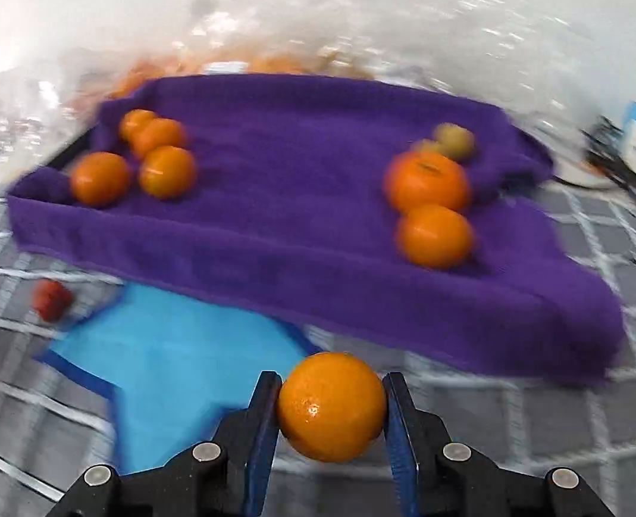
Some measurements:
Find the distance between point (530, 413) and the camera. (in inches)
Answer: It's about 4.9 inches away.
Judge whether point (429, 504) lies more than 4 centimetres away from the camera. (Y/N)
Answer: Y
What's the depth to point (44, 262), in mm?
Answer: It's 194 millimetres away.
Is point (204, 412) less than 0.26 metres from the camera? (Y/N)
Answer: Y
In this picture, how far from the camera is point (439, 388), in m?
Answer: Depth: 0.137 metres.
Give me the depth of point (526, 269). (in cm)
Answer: The camera is 13.4 centimetres from point (526, 269).
